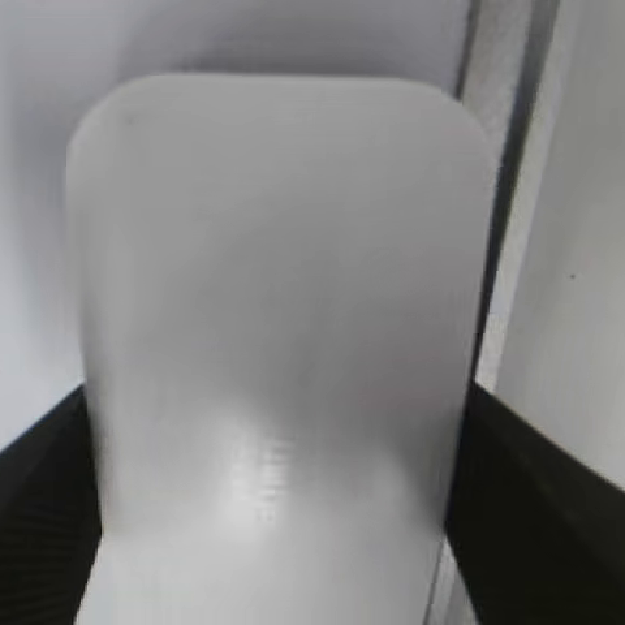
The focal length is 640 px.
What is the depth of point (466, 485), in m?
0.104
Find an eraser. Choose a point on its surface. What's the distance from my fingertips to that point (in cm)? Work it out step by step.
Where the fingertips would meet: pixel (271, 422), depth ≈ 12.1 cm
Eraser: pixel (275, 300), depth ≈ 9.0 cm
Ahead = object depth - fingertip depth = 9.0 - 12.1 = -3.1 cm
Right of the fingertips ≈ 0.1 cm
Down from the fingertips ≈ -2.4 cm
Total distance = sqrt(ahead^2 + right^2 + down^2) = sqrt((-3.1)^2 + 0.1^2 + (-2.4)^2) = 3.9 cm
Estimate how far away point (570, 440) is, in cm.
16.4
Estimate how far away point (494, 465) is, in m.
0.093
